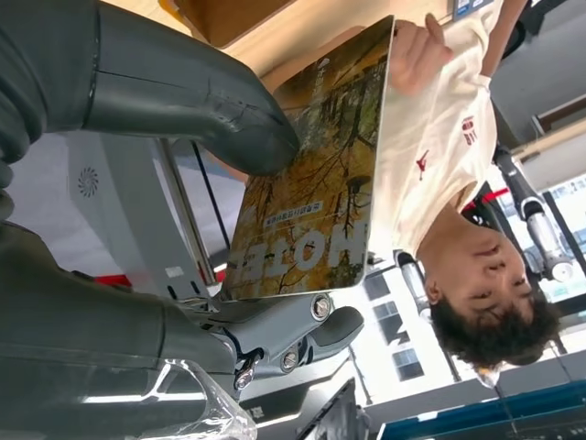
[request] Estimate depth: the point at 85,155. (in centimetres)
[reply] 124.7 cm
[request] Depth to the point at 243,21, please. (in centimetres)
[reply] 26.5 cm
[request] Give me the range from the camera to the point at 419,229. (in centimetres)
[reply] 81.8 cm
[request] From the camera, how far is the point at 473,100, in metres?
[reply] 0.842 m
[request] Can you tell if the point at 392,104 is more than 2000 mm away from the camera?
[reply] no
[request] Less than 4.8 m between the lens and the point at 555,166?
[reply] yes
